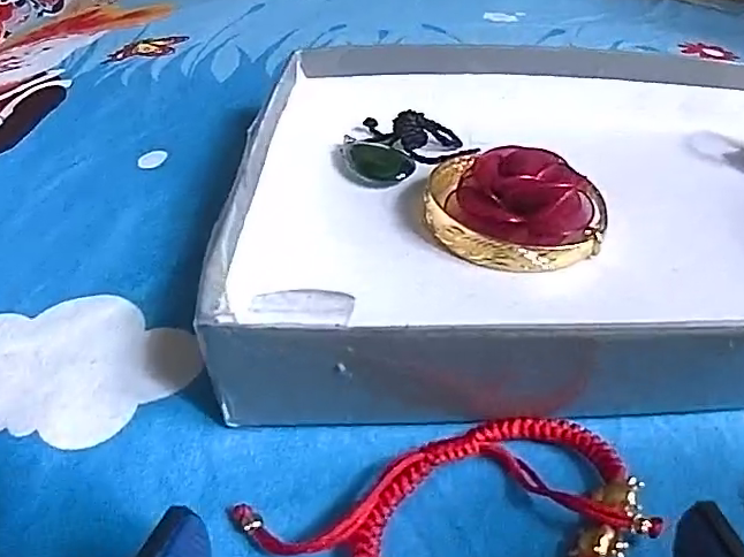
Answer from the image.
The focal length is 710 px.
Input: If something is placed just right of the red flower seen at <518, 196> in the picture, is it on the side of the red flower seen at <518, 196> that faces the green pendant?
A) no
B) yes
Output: A
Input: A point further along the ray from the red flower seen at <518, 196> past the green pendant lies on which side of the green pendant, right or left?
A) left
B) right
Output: A
